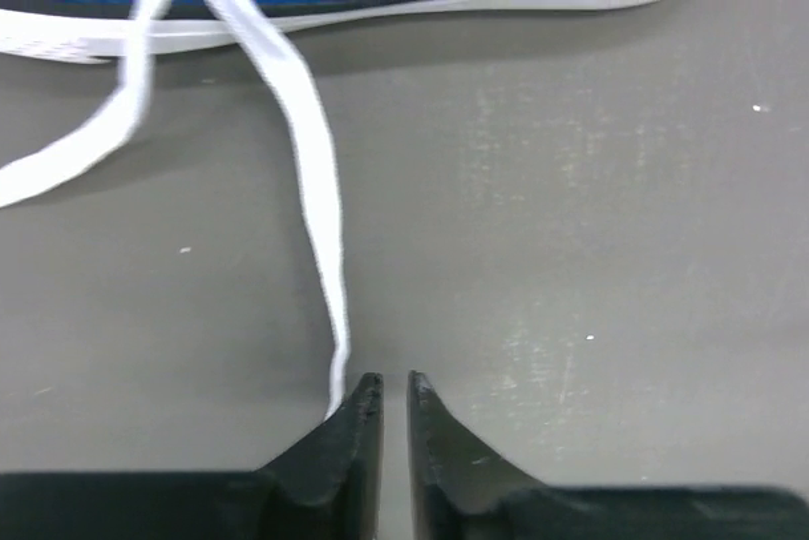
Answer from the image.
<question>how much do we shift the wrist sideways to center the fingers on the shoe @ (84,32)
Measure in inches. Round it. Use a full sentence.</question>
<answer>Seen from the wrist camera, the shoe @ (84,32) is offset from the fingertips by 3 in left.</answer>
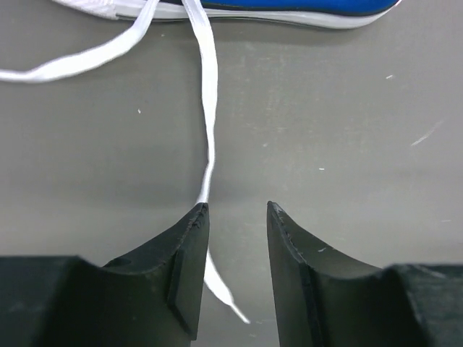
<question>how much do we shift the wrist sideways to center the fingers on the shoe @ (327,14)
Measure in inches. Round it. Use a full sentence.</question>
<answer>Seen from the wrist camera, the shoe @ (327,14) is offset from the fingertips by 2 in right.</answer>
